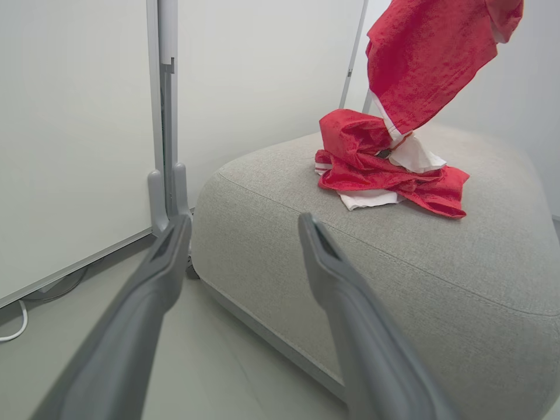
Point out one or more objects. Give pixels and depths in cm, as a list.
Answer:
- grey partition post (165, 116): 67.1 cm

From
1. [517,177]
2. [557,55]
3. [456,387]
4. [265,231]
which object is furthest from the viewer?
[557,55]

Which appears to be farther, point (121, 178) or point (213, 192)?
point (121, 178)

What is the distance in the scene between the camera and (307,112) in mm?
1269

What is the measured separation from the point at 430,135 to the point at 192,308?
773mm

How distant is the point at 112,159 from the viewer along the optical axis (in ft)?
1.939

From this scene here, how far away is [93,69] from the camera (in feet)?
1.604

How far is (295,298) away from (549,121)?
1.261 metres

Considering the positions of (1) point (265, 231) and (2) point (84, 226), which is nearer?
(1) point (265, 231)

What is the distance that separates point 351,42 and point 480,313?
1368 mm

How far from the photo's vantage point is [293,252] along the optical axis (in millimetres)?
413

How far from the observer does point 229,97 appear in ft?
2.702

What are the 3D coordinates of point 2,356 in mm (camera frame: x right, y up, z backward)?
(-524, -281, -479)

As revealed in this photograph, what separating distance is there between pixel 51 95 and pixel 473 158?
2.884 feet

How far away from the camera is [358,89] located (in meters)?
1.459

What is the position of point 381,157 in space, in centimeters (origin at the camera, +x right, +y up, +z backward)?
(15.0, 7.9, -43.7)

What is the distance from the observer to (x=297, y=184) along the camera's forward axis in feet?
1.515

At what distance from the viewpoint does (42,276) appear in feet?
1.809
